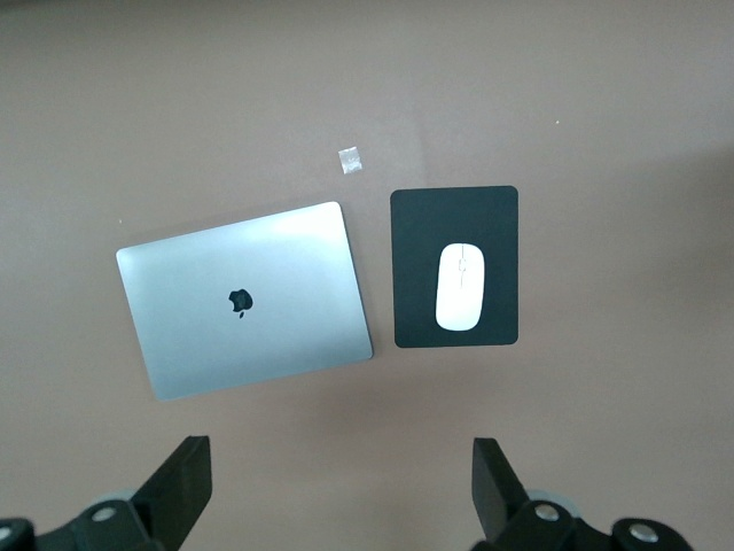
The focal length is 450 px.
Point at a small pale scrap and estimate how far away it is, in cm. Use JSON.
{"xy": [350, 158], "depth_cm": 56.5}
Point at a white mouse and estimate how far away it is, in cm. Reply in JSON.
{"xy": [461, 288], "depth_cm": 57.7}
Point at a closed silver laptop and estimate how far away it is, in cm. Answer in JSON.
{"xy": [243, 301], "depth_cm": 57.9}
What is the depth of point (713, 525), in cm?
61.0
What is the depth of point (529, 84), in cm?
54.8
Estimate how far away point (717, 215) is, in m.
0.560
